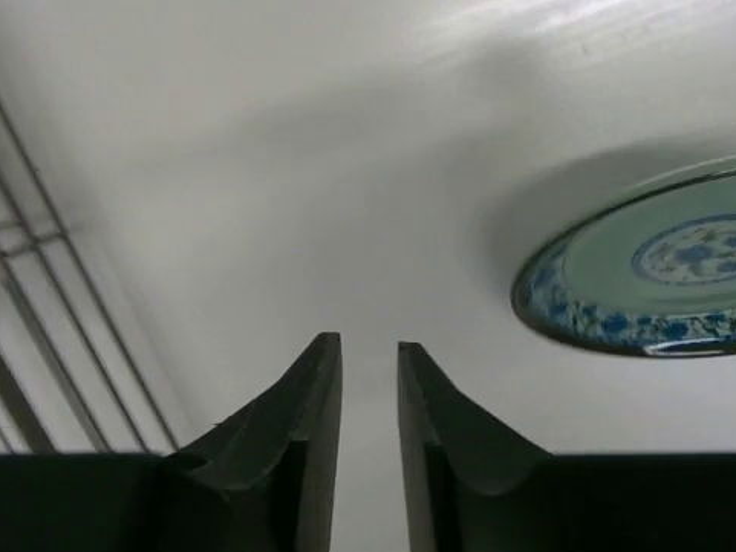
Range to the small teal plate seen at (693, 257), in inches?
10.2 in
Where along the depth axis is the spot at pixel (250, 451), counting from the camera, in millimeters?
79 mm
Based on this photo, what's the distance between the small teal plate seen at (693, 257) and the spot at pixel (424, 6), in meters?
0.159 m
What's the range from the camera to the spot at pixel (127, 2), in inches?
11.0 in
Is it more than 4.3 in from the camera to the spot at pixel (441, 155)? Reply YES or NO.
YES
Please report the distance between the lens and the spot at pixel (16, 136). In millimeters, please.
313 mm
